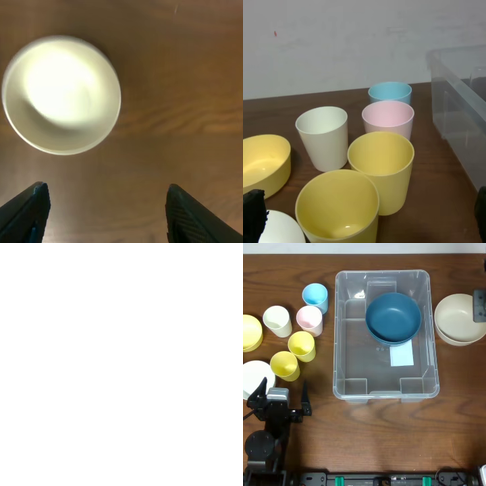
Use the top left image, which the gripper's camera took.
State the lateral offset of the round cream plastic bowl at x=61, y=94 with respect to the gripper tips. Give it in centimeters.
The side-to-side move that centers the gripper on the round cream plastic bowl at x=61, y=94 is 7.6cm to the left.
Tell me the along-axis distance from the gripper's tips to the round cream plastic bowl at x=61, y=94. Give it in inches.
In the pointing direction, the distance still to close between the jaws and the round cream plastic bowl at x=61, y=94 is 11.4in.
